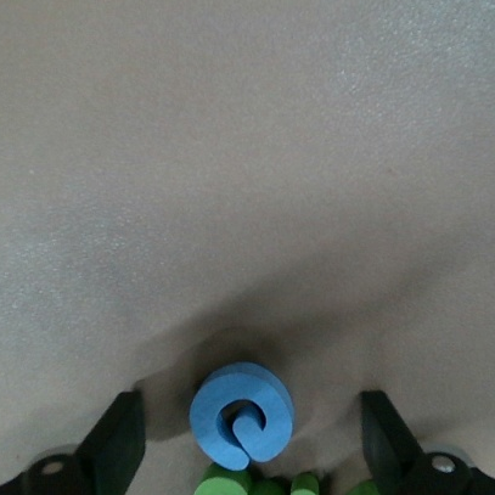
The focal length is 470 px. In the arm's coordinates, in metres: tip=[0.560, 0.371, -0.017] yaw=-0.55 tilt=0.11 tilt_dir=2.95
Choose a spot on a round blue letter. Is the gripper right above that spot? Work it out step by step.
Round blue letter: at (242, 412)
Where the gripper would land: (252, 406)
Error right in the image: about -0.001 m
Error up in the image: about 0.006 m
Image right, in the arm's axes = (cos(yaw), sin(yaw)) = (cos(-0.55), sin(-0.55)) = (0.853, -0.523)
Image up, in the arm's axes = (-sin(yaw), cos(yaw)) = (0.523, 0.853)
Move = error right * image right + error up * image up = -0.001 * (0.853, -0.523) + 0.006 * (0.523, 0.853) = (0.002, 0.006) m
New position = tip + move = (0.560, 0.371) + (0.002, 0.006) = (0.562, 0.377) m
Length of the move = sqrt(0.002^2 + 0.006^2) = 0.006 m
Lined up (within 0.02 m)? 0.006 < 0.02, so yes
